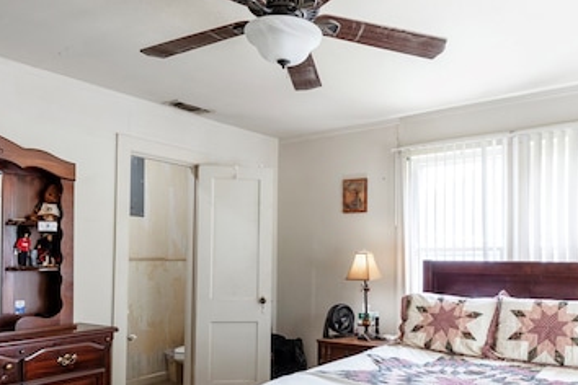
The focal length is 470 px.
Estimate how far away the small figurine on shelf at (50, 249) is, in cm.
304.7
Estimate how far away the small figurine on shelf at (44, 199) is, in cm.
303.7
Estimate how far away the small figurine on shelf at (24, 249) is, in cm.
296.1
